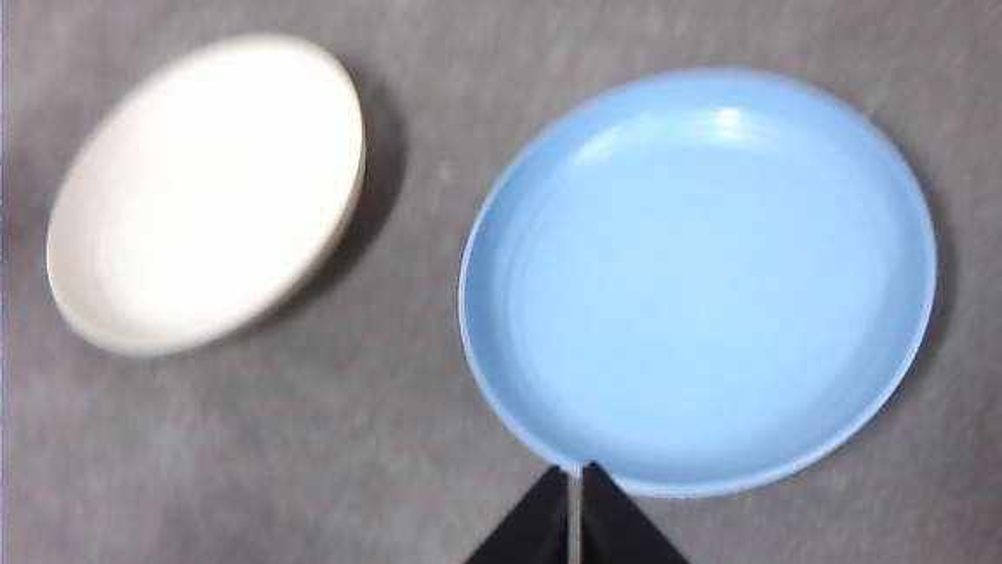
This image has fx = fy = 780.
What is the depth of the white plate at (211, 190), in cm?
41.0
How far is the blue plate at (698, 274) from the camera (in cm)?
32.3
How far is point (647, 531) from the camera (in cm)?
9.7
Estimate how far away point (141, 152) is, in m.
0.469
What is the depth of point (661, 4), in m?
0.432
